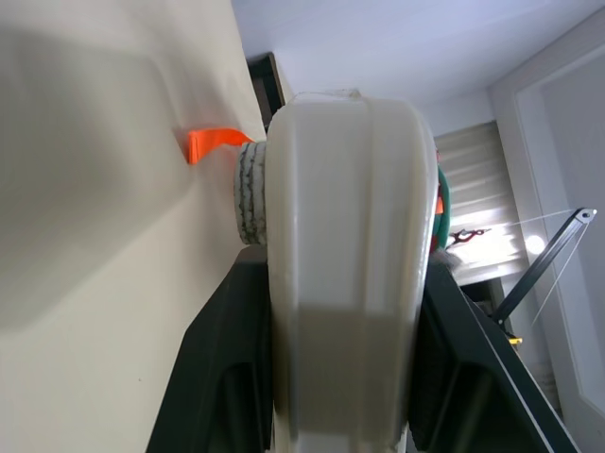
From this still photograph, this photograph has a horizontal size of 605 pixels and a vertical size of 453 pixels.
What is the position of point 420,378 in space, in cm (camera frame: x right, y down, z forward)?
(2.1, 2.7, 6.5)

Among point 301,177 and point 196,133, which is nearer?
point 301,177

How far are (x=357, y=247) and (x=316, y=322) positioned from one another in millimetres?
15

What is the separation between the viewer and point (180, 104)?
29.3 centimetres

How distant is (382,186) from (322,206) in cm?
1.0

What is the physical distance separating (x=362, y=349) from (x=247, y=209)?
0.03 metres

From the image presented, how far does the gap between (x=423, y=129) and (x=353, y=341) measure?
0.04 m

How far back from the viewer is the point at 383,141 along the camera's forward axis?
6.1 centimetres

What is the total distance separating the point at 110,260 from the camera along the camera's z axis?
7.12 inches

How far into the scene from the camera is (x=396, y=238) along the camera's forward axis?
0.199ft

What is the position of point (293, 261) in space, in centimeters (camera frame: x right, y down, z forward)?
(-0.1, 0.6, 6.1)

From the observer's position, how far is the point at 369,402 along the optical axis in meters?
0.07

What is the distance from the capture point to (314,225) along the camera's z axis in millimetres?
61

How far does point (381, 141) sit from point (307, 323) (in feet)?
0.11

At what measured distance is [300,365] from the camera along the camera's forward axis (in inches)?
2.58

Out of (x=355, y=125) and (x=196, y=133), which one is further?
(x=196, y=133)

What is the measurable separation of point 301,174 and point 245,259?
0.03 metres

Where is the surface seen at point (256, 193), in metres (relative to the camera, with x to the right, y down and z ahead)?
(-0.008, -0.006, 0.067)

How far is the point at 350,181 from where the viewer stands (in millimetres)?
61

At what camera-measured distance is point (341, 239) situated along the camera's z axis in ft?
0.20
